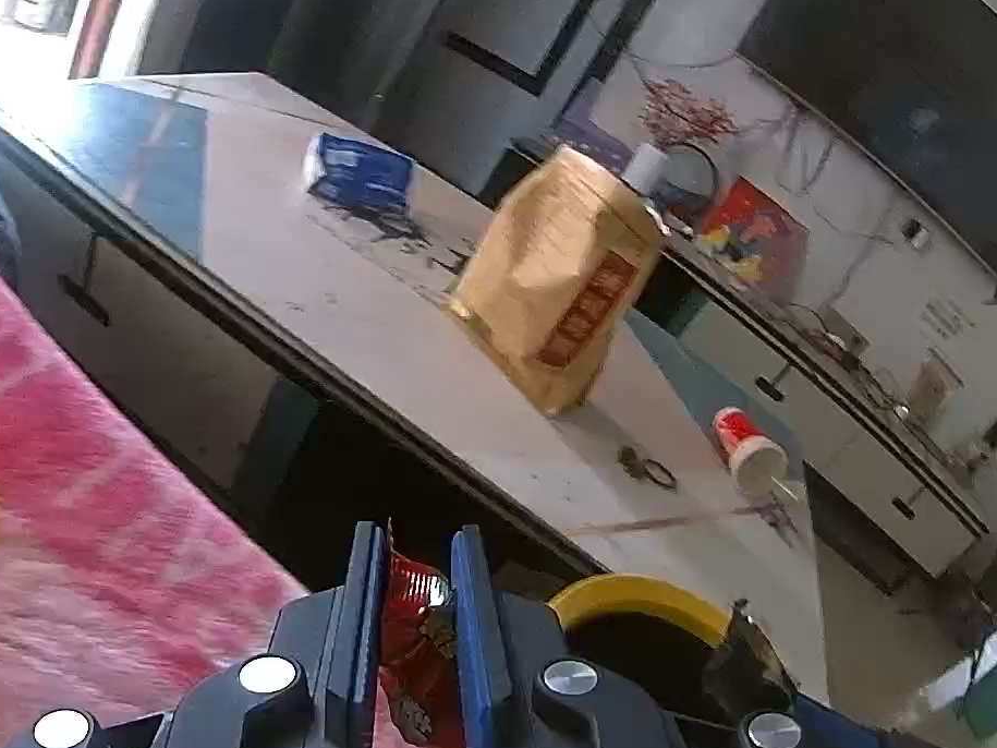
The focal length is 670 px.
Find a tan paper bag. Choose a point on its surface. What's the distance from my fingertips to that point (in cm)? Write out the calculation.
Where the fingertips would meet: at (418, 556), depth ≈ 13.1 cm
Tan paper bag: at (564, 257), depth ≈ 68.0 cm
Ahead = object depth − fingertip depth = 68.0 − 13.1 = 54.9 cm
Right of the fingertips ≈ 15.1 cm
Down from the fingertips ≈ -16.3 cm
Straight-line distance = √(ahead² + right² + down²) = √(54.9² + 15.1² + (-16.3)²) = 59.2 cm
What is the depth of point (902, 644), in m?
1.636
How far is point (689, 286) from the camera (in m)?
1.775
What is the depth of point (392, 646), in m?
0.112
